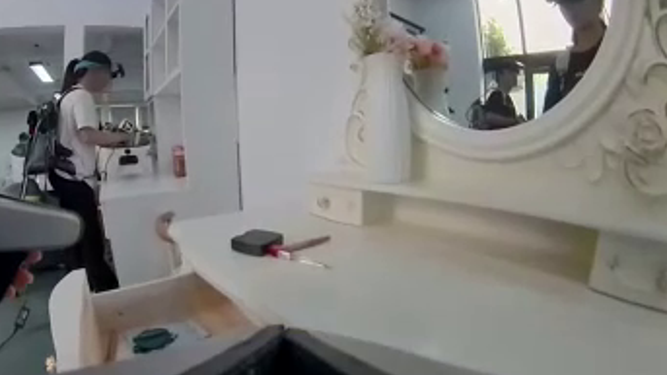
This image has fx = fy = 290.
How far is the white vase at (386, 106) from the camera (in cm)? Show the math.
True size ≈ 23.9 cm
Edges: (386, 53), (386, 183)
Size in the image = 183 − 53 = 130 px
Distance from the camera = focal length × true size / size in the image = 290 × 23.9 / 130 = 53.3 cm
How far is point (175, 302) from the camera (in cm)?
50.1
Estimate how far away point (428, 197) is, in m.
0.44
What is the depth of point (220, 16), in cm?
117.8
